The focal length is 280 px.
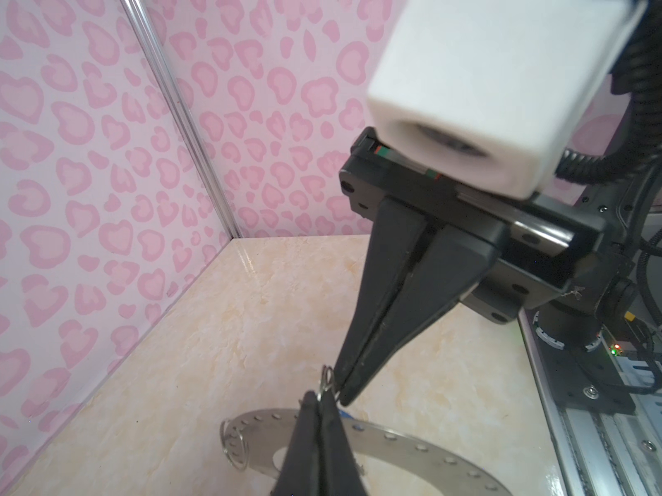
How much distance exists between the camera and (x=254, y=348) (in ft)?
1.654

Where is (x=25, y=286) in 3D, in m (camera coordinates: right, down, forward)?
(-0.511, 0.060, 0.435)

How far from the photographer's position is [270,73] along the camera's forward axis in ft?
2.049

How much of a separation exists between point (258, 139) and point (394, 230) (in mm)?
694

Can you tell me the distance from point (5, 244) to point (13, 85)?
24.6 centimetres

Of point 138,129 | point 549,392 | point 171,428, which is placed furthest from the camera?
point 138,129

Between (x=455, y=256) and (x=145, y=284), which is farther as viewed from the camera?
(x=145, y=284)

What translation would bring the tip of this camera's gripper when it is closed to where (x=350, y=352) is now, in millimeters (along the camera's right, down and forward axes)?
(13, -12, 18)

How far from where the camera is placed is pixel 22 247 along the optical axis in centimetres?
43.2

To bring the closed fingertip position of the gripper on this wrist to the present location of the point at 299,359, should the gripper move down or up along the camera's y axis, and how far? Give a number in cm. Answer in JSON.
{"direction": "down", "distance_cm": 12.5}

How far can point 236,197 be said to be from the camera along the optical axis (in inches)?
32.98

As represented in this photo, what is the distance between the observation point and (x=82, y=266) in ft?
1.683

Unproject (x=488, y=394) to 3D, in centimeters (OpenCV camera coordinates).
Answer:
(20.1, 17.5, 36.9)

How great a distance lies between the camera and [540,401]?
0.353 meters

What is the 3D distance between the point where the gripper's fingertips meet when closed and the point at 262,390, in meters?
0.390

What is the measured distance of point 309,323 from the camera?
20.56 inches

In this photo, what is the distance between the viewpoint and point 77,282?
1.651 feet

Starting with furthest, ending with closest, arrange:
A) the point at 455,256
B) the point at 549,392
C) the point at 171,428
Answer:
the point at 171,428, the point at 549,392, the point at 455,256

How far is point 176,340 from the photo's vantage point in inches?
22.08

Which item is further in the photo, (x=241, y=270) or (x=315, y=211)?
(x=315, y=211)

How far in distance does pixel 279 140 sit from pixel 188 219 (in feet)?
1.050

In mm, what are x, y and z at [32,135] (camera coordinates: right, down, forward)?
(-514, -181, 448)

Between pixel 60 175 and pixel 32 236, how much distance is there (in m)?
0.116

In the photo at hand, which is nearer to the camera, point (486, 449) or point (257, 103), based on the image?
point (486, 449)

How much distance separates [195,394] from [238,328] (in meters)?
0.131

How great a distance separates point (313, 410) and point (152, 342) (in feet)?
2.084

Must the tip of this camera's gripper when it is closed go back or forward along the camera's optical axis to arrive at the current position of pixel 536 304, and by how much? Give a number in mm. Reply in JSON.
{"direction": "forward", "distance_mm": 36}
